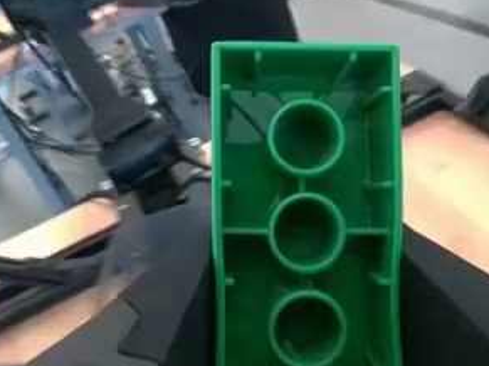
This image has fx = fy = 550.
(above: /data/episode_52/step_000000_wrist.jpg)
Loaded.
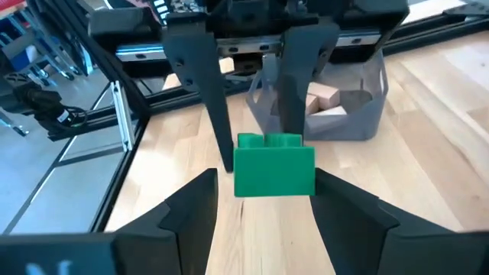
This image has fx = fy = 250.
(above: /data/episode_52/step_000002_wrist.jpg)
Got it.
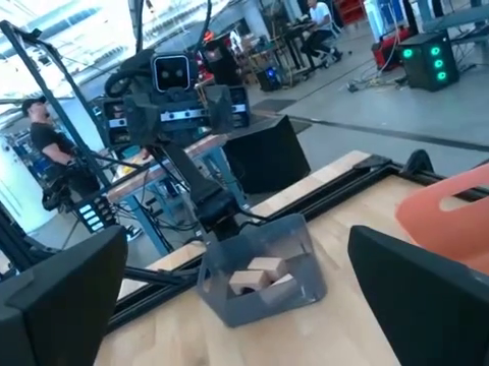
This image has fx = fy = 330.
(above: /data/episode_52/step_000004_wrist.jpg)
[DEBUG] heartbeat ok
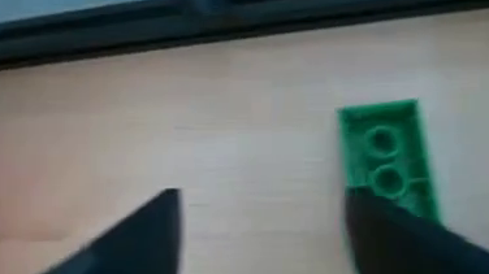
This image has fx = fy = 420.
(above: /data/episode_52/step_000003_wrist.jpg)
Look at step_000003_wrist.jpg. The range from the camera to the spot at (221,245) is 0.17 m.
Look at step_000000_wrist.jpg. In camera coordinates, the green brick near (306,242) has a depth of 0.09 m.
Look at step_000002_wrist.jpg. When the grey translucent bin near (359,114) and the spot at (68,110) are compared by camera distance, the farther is the spot at (68,110).
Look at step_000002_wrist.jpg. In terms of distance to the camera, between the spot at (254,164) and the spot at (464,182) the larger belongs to the spot at (464,182).
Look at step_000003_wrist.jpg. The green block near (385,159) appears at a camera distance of 0.16 m.
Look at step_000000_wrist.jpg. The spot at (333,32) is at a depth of 3.00 m.
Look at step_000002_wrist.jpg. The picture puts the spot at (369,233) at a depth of 0.06 m.
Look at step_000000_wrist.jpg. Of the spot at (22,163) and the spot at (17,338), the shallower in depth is the spot at (17,338).
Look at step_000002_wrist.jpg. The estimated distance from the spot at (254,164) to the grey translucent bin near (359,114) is 0.28 m.
